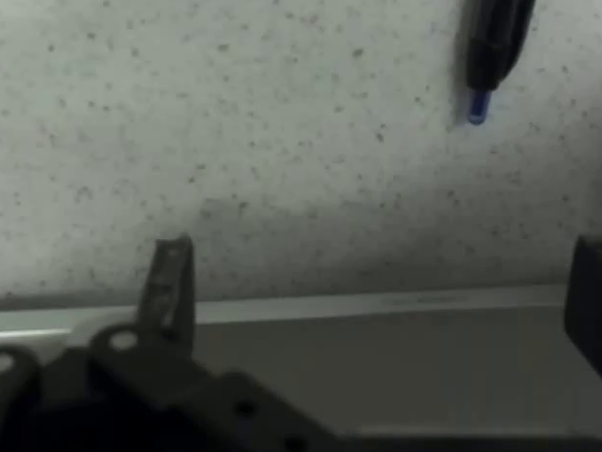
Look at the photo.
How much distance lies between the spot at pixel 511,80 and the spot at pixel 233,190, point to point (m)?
approximately 0.080 m

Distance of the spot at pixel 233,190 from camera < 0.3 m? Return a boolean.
true

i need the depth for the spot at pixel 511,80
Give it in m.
approximately 0.194 m

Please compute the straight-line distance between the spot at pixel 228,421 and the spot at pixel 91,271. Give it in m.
approximately 0.115 m

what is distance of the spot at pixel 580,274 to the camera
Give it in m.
approximately 0.162 m

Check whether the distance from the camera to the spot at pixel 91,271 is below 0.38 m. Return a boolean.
true

